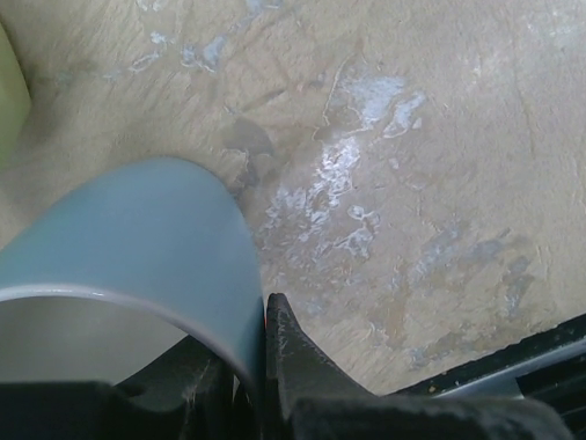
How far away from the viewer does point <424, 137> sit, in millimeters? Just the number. 174
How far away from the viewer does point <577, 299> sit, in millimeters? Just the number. 214
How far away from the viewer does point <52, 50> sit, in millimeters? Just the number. 159
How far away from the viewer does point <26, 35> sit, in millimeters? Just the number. 157
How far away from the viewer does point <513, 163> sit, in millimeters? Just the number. 179
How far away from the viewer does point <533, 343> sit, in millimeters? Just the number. 230
